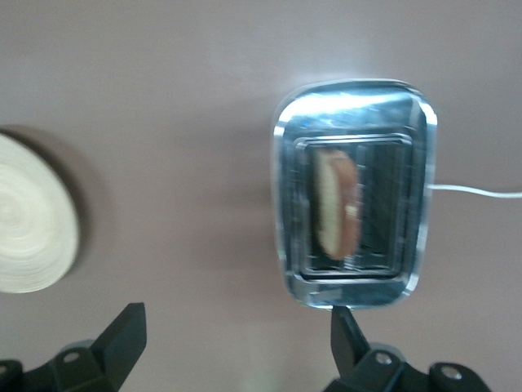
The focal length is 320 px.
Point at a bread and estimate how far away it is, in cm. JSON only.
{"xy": [336, 189], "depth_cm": 28.2}
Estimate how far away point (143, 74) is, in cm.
47.7
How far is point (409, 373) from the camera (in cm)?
10.2
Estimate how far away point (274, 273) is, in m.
0.566
